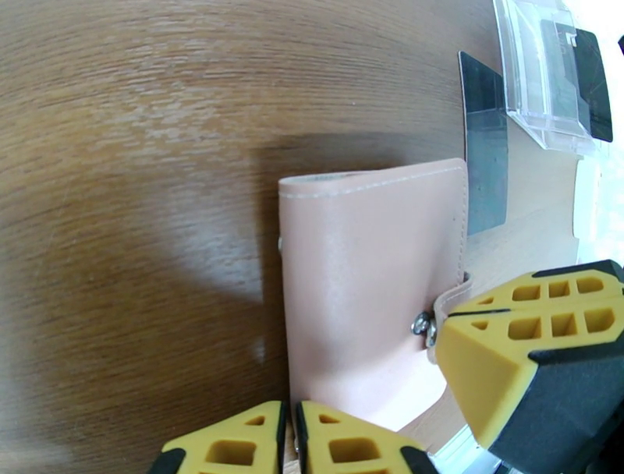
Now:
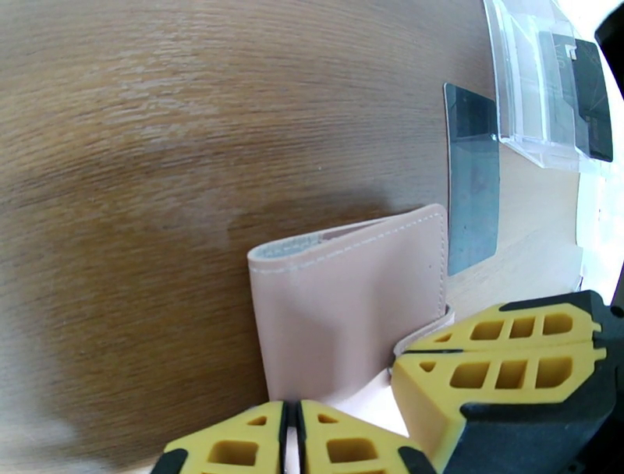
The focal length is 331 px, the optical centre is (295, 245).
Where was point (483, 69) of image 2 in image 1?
[491, 46]
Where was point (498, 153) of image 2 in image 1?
[506, 126]
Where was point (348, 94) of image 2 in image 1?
[377, 42]
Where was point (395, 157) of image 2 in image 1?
[419, 108]
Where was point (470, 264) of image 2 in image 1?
[484, 228]
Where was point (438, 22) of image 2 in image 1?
out of view
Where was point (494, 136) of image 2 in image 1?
[502, 110]
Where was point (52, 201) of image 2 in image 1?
[79, 102]
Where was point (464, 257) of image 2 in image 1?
[479, 219]
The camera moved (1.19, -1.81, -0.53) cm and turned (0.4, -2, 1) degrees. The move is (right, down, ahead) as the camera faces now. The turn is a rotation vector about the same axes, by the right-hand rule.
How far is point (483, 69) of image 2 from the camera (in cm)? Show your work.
Match in image 1: (491, 46)
Lens distortion: too large to triangulate
Depth ~ 12.7 cm
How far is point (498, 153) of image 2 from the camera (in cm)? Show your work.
Match in image 1: (506, 126)
Lens distortion: too large to triangulate
Depth ~ 14.3 cm
